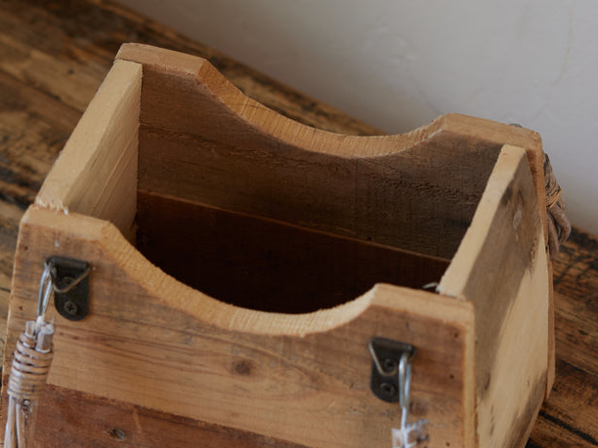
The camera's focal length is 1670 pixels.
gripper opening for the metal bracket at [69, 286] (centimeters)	1.7
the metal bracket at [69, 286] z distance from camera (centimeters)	76.4
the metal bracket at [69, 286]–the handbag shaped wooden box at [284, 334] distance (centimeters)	10.1
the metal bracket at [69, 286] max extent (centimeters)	3.0
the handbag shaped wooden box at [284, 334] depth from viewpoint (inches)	29.8
